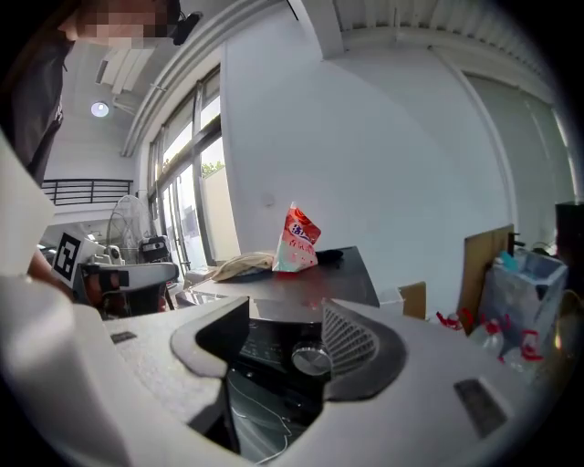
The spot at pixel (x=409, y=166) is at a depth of 63.1 centimeters.
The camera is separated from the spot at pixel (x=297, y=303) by 25.2 centimeters.
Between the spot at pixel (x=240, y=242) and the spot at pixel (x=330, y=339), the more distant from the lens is the spot at pixel (x=240, y=242).
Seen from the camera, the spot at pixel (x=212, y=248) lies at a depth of 187.7 centimeters.
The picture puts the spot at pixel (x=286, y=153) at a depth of 93.8 centimeters.
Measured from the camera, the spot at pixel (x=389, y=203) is 71.9 centimeters away.
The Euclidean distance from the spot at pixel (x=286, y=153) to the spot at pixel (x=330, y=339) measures 108.4 centimeters.
